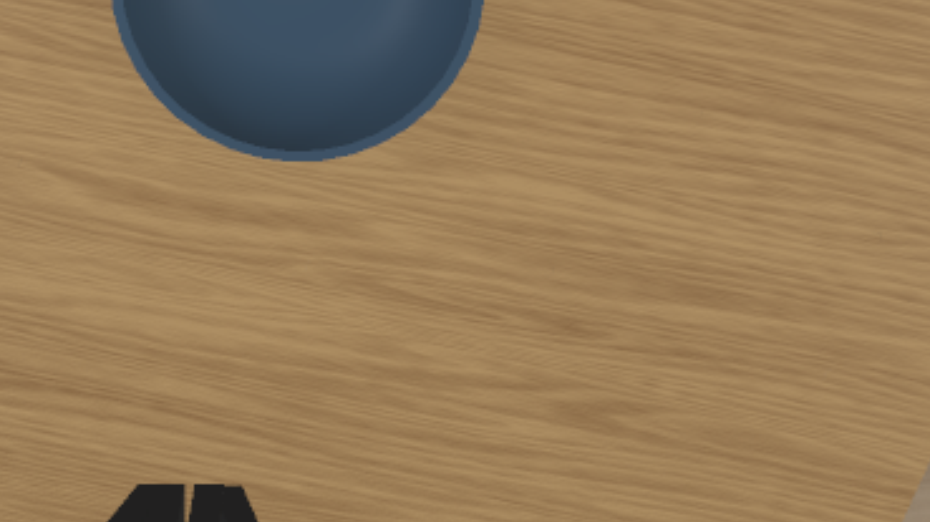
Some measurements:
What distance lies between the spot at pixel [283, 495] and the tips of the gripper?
30.0 cm.

